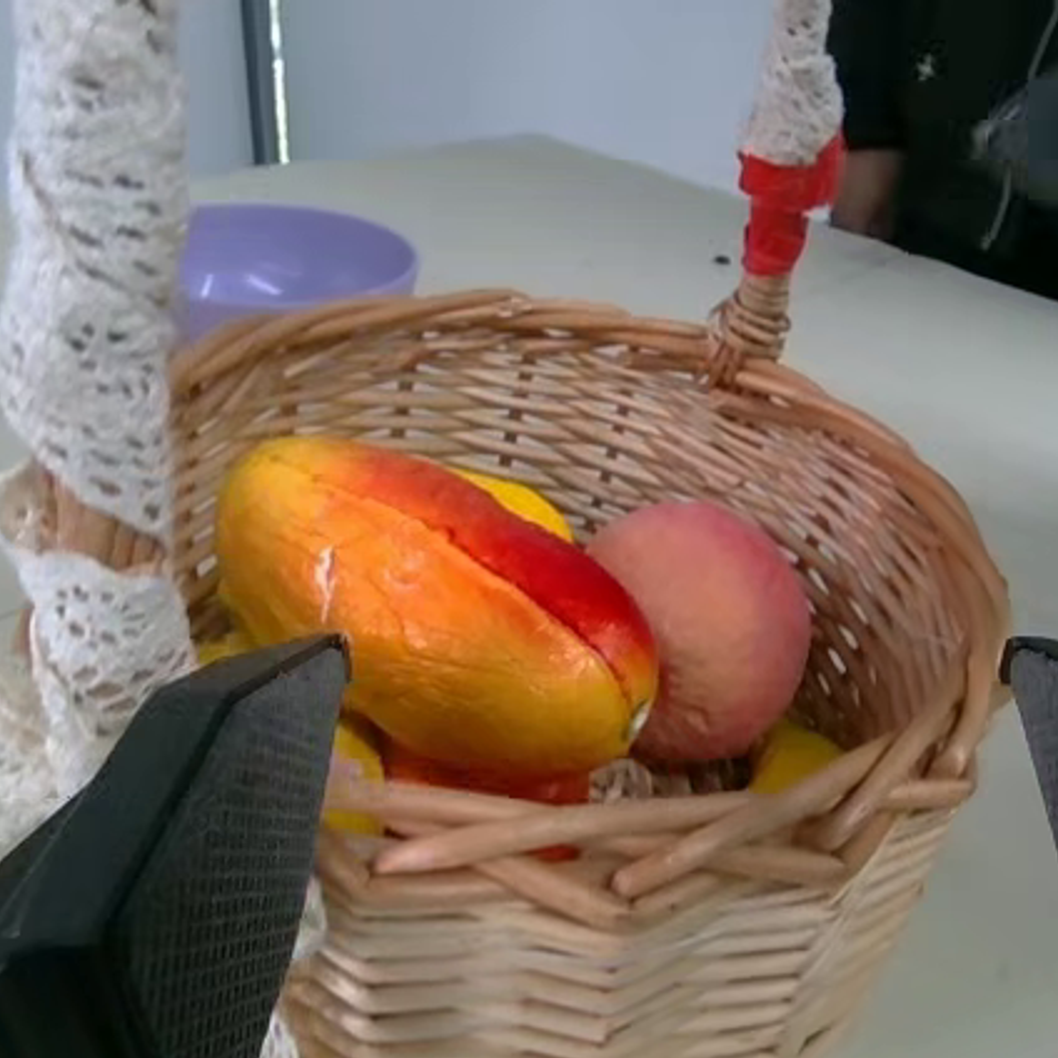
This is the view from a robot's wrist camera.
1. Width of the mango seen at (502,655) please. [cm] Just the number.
5
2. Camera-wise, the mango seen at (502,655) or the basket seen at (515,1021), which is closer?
basket
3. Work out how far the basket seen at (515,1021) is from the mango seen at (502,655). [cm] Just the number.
6
